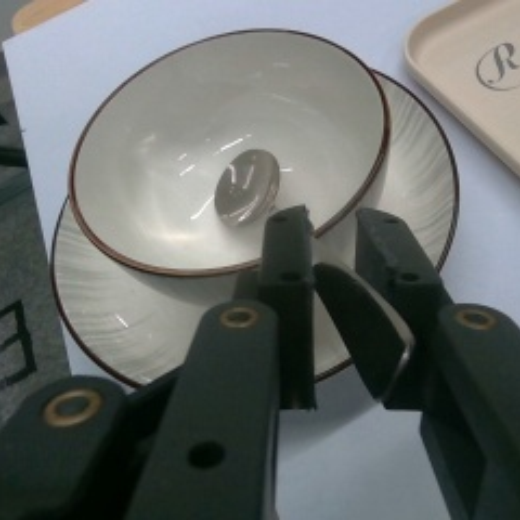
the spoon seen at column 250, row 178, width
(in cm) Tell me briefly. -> Around 2.7 cm across.
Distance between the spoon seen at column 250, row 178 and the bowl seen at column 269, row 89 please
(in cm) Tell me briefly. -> Just about 3.9 cm.
